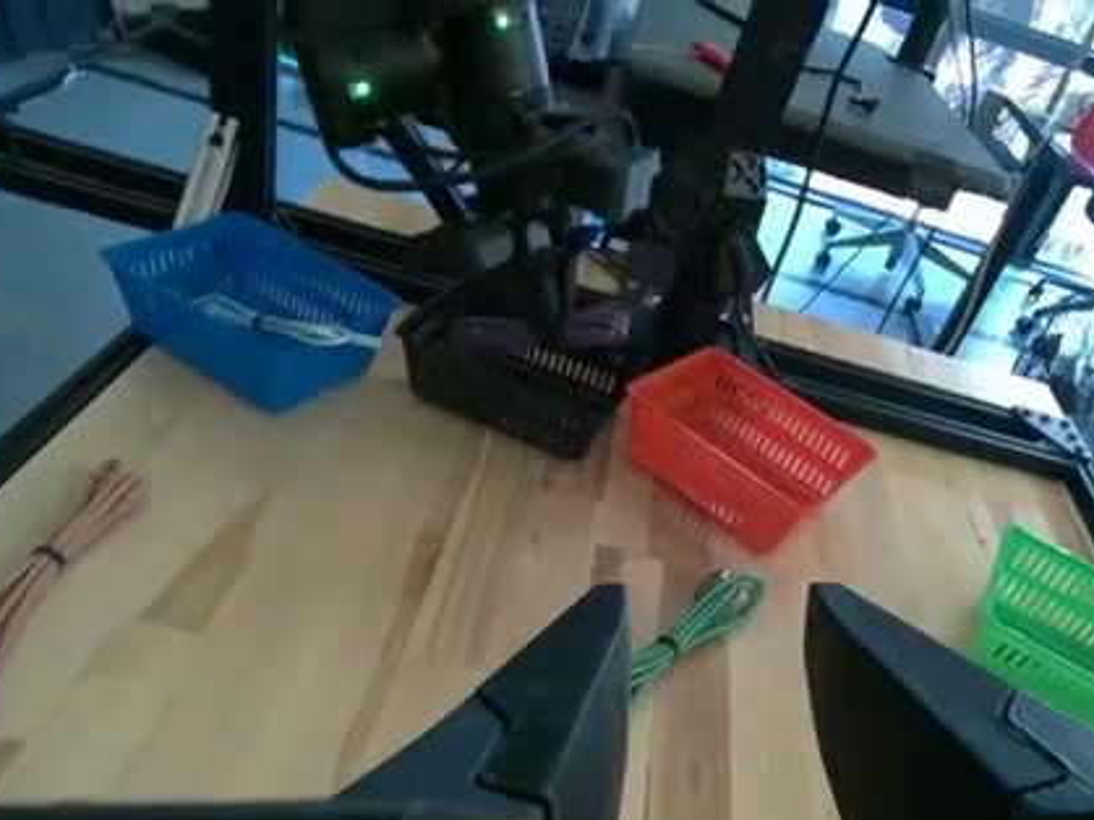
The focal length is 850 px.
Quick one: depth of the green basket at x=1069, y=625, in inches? Approximately 22.9 inches
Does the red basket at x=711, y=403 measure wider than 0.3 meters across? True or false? False
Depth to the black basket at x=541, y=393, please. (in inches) Approximately 22.1 inches
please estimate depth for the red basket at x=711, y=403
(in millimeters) Approximately 661 millimeters
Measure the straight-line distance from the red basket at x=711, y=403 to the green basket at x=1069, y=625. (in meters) Approximately 0.300 meters
